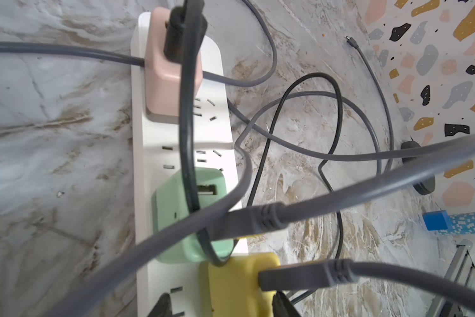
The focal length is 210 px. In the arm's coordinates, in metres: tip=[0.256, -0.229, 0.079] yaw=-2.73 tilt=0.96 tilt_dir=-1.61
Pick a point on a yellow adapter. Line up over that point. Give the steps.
Yellow adapter: at (236, 314)
Spot straight below the gripper: (188, 295)
Gap right in the image ≈ 0.008 m
Gap up in the image ≈ -0.005 m
Image right, in the arm's axes = (cos(yaw), sin(yaw)) = (cos(-2.73), sin(-2.73)) = (-0.916, -0.400)
Image up, in the arm's axes = (-sin(yaw), cos(yaw)) = (0.400, -0.916)
Move = gap right × image right + gap up × image up = 0.008 × (-0.916, -0.400) + (-0.005) × (0.400, -0.916) = (-0.009, 0.001) m
New position = tip + move = (0.256, -0.229) + (-0.009, 0.001) = (0.247, -0.228) m
Distance to move = √((-0.009)² + 0.001²) = 0.009 m
Lined up before the move (within 0.02 m)? 0.009 < 0.02, so yes
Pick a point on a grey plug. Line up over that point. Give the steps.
Grey plug: at (300, 277)
Spot straight below the gripper: (188, 295)
Gap right in the image ≈ 0.014 m
Gap up in the image ≈ 0.011 m
Image right, in the arm's axes = (cos(yaw), sin(yaw)) = (cos(-2.73), sin(-2.73)) = (-0.916, -0.400)
Image up, in the arm's axes = (-sin(yaw), cos(yaw)) = (0.400, -0.916)
Move = gap right × image right + gap up × image up = 0.014 × (-0.916, -0.400) + 0.011 × (0.400, -0.916) = (-0.008, -0.016) m
New position = tip + move = (0.256, -0.229) + (-0.008, -0.016) = (0.248, -0.245) m
Distance to move = √((-0.008)² + (-0.016)²) = 0.018 m
Lined up before the move (within 0.02 m)? 0.018 < 0.02, so yes
